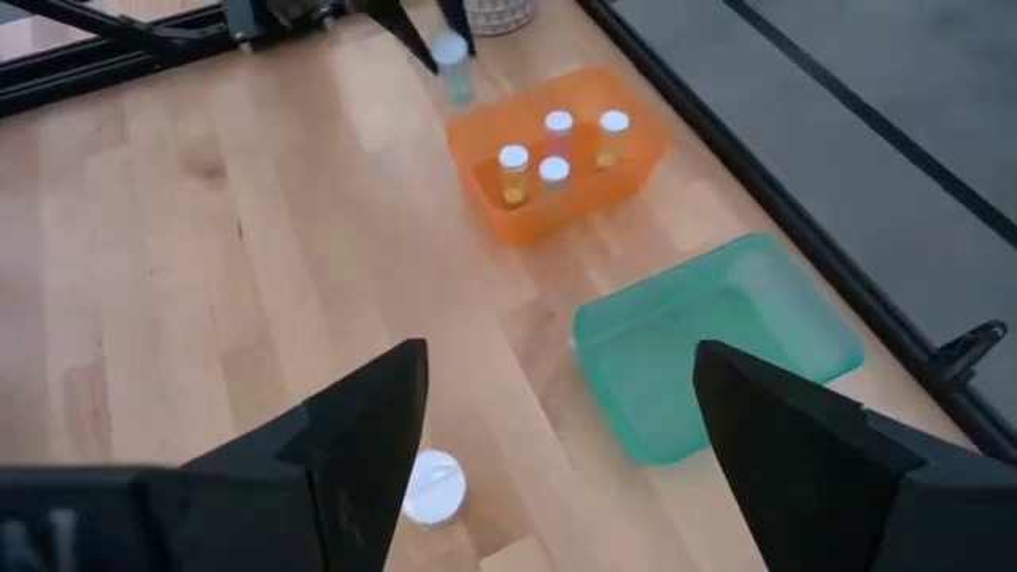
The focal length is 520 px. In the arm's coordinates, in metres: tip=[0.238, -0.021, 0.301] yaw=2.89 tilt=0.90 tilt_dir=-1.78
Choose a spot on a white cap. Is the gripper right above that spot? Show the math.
White cap: pixel (436, 490)
Spot straight below the gripper: (542, 530)
Gap right in the picture ~ -0.069 m
Gap up in the picture ~ 0.017 m
Picture right, in the arm's axes = (cos(yaw), sin(yaw)) = (cos(2.89), sin(2.89)) = (-0.969, 0.249)
Picture up, in the arm's axes = (-sin(yaw), cos(yaw)) = (-0.249, -0.969)
Move = gap right * picture right + gap up * picture up = -0.069 * (-0.969, 0.249) + 0.017 * (-0.249, -0.969) = (0.063, -0.034) m
Goal = tip + move = (0.238, -0.021) + (0.063, -0.034) = (0.301, -0.055) m
Distance to move = sqrt(0.063**2 + (-0.034)**2) = 0.072 m
Lined up (within 0.02 m)? 0.072 >= 0.02, so no
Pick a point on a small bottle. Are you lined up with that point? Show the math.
Small bottle: pixel (612, 119)
Spot straight below the gripper: (542, 530)
Gap right in the picture ~ 0.078 m
Gap up in the picture ~ 0.357 m
Picture right, in the arm's axes = (cos(yaw), sin(yaw)) = (cos(2.89), sin(2.89)) = (-0.969, 0.249)
Picture up, in the arm's axes = (-sin(yaw), cos(yaw)) = (-0.249, -0.969)
Move = gap right * picture right + gap up * picture up = 0.078 * (-0.969, 0.249) + 0.357 * (-0.249, -0.969) = (-0.164, -0.327) m
Goal = tip + move = (0.238, -0.021) + (-0.164, -0.327) = (0.074, -0.348) m
Distance to move = sqrt((-0.164)**2 + (-0.327)**2) = 0.366 m
Lined up (within 0.02 m)? 0.366 >= 0.02, so no
